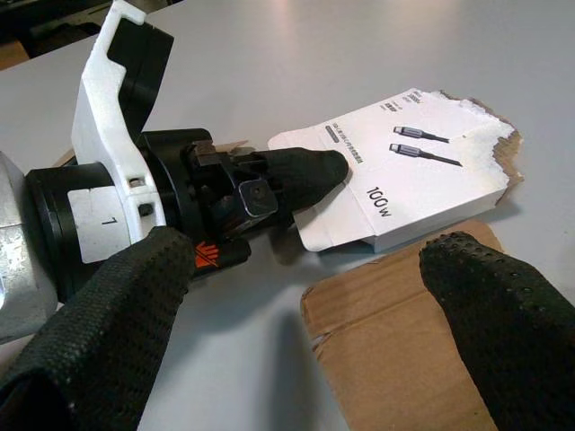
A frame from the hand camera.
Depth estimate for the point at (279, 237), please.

19 cm.

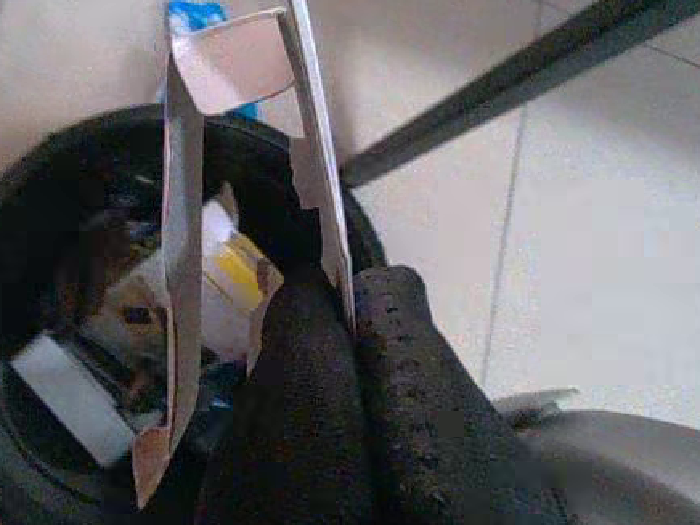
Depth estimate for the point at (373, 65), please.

69 cm.

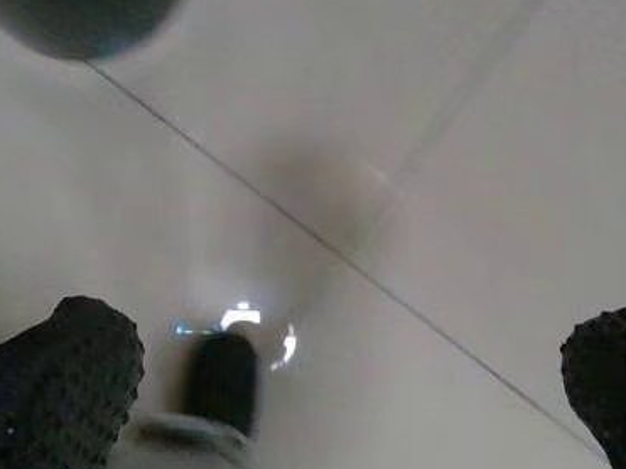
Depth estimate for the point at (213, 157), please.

63 cm.

